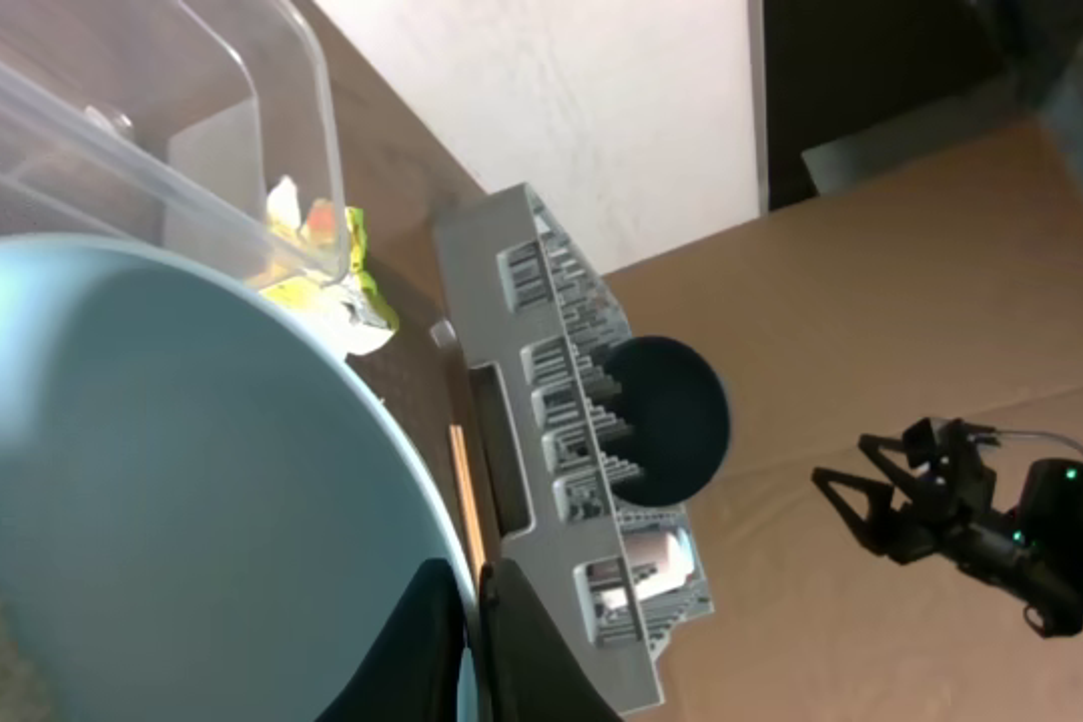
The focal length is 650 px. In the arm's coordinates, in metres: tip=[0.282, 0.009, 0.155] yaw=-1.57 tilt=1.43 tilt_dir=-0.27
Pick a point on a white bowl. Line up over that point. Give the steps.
White bowl: pixel (113, 454)
Going straight down, the gripper lands at: (21, 699)
Error right in the image ~ -0.022 m, ignoring height (the point only appears right of the landing spot because of the viewpoint)
Error up in the image ~ 0.035 m
Image right, in the arm's axes = (cos(yaw), sin(yaw)) = (cos(-1.57), sin(-1.57)) = (0.001, -1.000)
Image up, in the arm's axes = (-sin(yaw), cos(yaw)) = (1.000, 0.001)
Move = error right * image right + error up * image up = -0.022 * (0.001, -1.000) + 0.035 * (1.000, 0.001) = (0.035, 0.022) m
Target = tip + move = (0.282, 0.009) + (0.035, 0.022) = (0.317, 0.031) m
Distance to move = sqrt(0.035**2 + 0.022**2) = 0.041 m
Lined up to begin with (within 0.02 m)? 0.041 >= 0.02, so no
